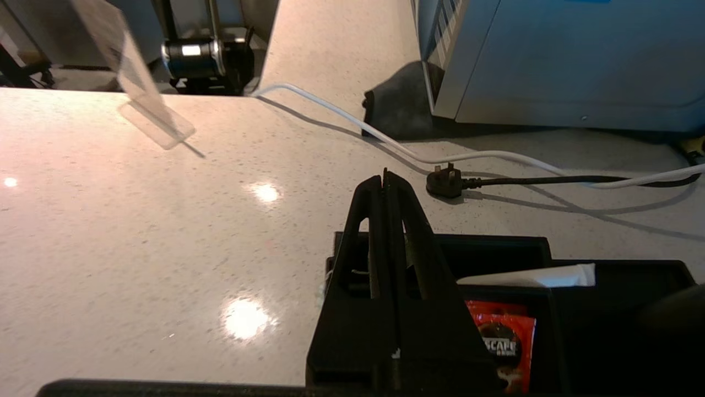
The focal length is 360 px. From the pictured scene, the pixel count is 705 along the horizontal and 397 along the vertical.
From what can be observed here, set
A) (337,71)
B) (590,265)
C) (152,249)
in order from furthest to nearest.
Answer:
(337,71) > (152,249) > (590,265)

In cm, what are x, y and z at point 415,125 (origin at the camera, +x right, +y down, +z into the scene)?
(7.2, -9.0, 42.9)

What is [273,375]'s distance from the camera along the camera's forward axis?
28.3 centimetres

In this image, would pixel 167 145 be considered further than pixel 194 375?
Yes

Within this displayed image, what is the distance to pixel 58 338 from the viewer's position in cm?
29.3

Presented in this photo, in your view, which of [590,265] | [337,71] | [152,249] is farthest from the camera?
[337,71]

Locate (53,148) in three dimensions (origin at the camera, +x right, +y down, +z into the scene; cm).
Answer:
(-34.8, -6.2, 40.8)

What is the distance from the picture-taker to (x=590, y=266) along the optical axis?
0.237m

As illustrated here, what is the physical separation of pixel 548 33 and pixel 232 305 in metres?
0.389

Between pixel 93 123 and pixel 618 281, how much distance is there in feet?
1.951

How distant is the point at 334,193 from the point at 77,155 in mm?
297

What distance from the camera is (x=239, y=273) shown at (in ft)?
1.082

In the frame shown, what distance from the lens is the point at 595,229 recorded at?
37.2 cm

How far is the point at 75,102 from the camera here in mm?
454

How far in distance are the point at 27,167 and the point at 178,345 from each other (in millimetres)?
285

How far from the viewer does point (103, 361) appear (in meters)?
0.285

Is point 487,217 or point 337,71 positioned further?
point 337,71

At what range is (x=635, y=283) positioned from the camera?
0.323 m

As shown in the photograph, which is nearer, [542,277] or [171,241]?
[542,277]

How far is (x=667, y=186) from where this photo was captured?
0.402 metres

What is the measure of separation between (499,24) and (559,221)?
0.209 metres

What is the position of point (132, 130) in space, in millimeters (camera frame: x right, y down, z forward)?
(-267, -84, 424)

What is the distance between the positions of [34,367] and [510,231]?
435 millimetres
